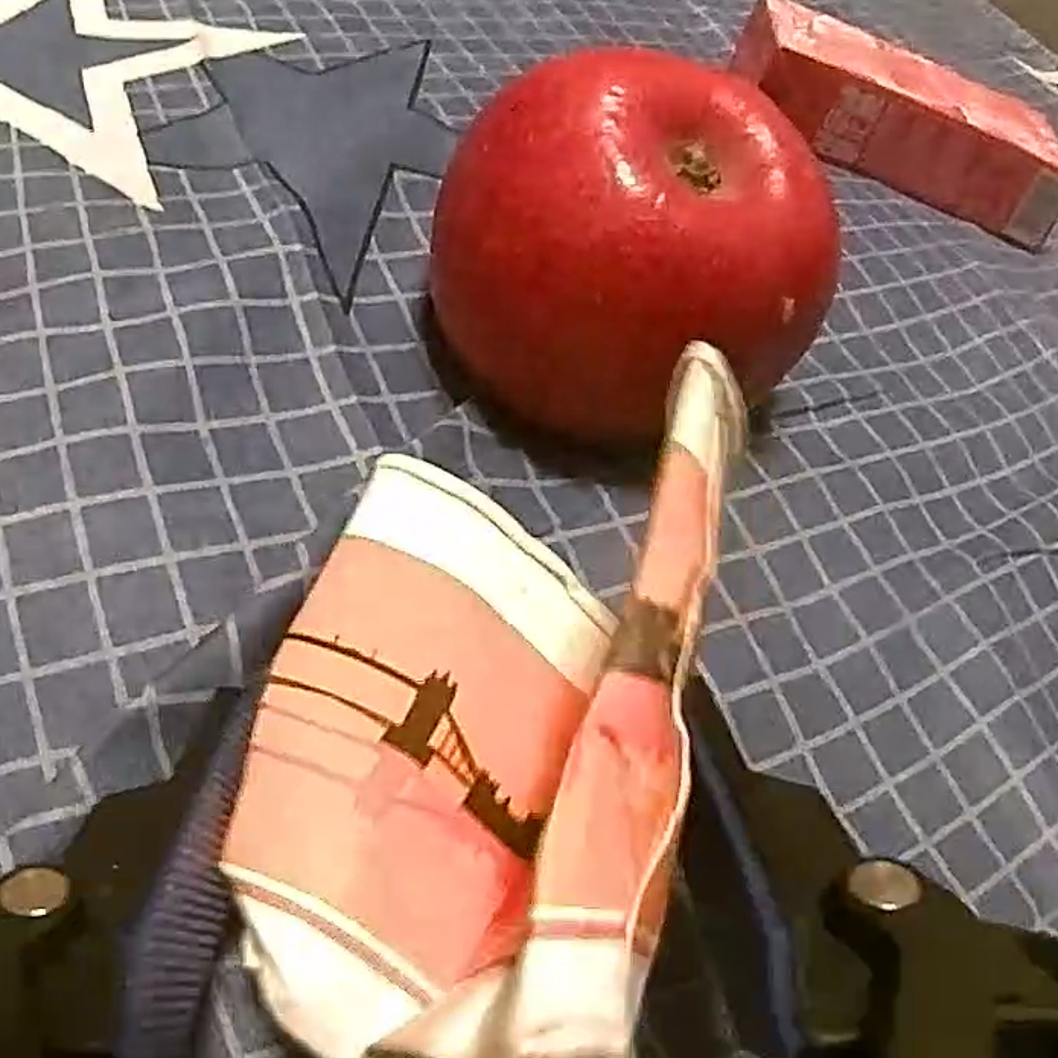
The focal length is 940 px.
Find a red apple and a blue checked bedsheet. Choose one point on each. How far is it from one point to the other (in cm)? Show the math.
Red apple: pixel (630, 239), depth ~ 13.8 cm
Blue checked bedsheet: pixel (148, 471), depth ~ 14.1 cm
Offset in the image plane ~ 8.3 cm
Depth offset = 14.1 - 13.8 = 0.3 cm
Distance = sqrt(offset in the image plane**2 + depth offset**2) = sqrt(8.3**2 + 0.3**2) = 8.3 cm
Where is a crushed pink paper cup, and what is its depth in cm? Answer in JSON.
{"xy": [408, 697], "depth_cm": 10.5}
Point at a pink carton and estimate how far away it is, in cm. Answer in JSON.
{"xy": [911, 121], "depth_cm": 26.5}
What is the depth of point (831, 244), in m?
0.150
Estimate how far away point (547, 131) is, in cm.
14.5
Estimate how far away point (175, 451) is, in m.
0.144
